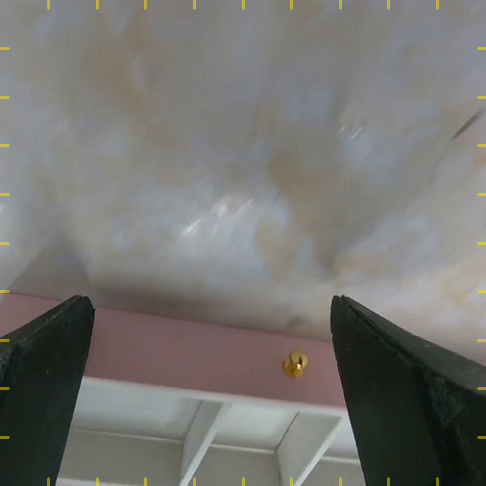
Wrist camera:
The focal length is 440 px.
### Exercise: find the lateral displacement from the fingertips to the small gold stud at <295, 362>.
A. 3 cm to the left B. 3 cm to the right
B. 3 cm to the right

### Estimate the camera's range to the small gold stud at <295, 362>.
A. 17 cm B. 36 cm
A. 17 cm

